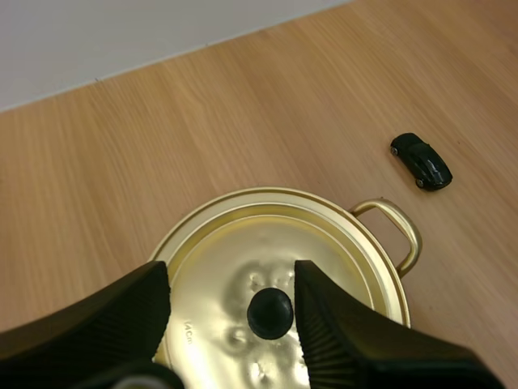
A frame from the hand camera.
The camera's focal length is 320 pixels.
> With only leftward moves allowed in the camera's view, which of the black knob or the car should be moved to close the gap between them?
the car
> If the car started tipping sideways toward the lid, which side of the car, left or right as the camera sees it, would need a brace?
left
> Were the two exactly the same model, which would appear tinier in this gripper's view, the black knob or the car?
the car
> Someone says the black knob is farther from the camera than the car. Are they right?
no
